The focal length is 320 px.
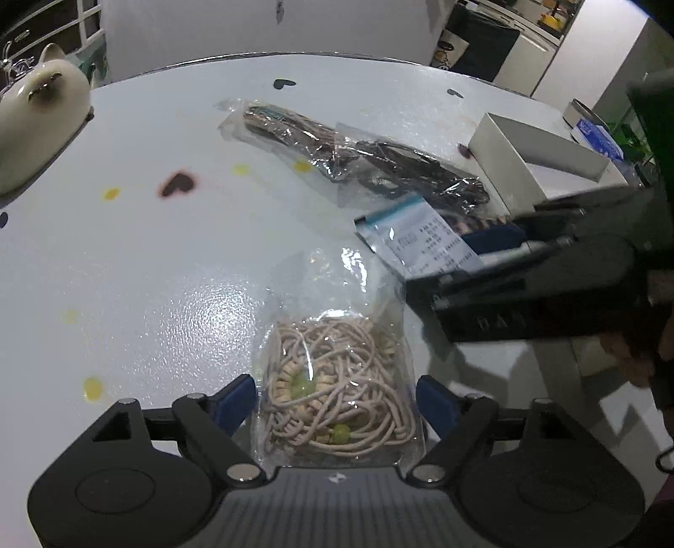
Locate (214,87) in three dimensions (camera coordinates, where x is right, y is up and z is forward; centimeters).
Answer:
(-14.3, 25.7, 28.1)

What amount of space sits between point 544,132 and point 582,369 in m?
0.290

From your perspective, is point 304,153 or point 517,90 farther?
point 517,90

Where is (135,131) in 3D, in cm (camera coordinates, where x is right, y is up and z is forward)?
(-20.4, 17.9, 23.4)

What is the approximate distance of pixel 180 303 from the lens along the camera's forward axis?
0.173 m

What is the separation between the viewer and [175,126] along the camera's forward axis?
0.242 m

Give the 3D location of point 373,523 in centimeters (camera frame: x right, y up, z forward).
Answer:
(0.7, -3.7, 4.5)

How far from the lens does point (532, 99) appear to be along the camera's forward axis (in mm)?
473

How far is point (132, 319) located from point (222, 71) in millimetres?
344

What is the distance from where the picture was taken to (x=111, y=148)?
8.66 inches

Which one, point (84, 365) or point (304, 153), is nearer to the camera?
point (84, 365)

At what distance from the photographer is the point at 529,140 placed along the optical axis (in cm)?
29.2

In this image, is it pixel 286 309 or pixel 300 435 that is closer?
pixel 300 435

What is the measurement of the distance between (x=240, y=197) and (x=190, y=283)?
76 mm

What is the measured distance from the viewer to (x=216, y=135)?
242mm

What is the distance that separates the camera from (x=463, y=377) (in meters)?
0.184

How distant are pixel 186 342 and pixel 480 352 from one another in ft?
0.606

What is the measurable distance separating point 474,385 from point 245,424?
139 millimetres

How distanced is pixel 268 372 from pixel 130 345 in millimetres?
90

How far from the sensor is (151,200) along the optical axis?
201 mm

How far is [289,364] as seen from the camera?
145 mm

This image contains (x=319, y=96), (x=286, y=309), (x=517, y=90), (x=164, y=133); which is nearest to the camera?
(x=286, y=309)

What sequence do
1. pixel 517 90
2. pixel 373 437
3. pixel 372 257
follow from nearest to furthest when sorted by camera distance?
pixel 373 437 < pixel 372 257 < pixel 517 90
